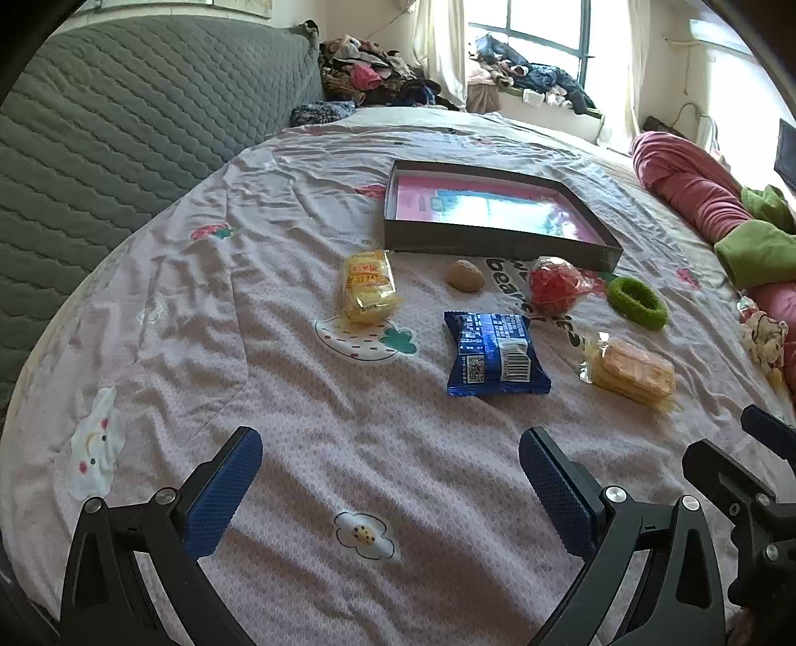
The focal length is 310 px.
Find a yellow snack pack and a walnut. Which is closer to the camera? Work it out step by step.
Yellow snack pack: at (368, 285), depth ~ 23.9 cm
Walnut: at (465, 276), depth ~ 27.8 cm
Comparison: 23.9 < 27.8
Closer to the camera: yellow snack pack
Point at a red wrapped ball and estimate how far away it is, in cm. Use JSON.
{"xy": [555, 280], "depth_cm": 22.7}
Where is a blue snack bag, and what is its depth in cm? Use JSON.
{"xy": [494, 356], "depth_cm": 19.6}
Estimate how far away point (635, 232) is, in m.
0.408
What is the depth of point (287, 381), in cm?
20.1
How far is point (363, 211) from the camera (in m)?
0.390
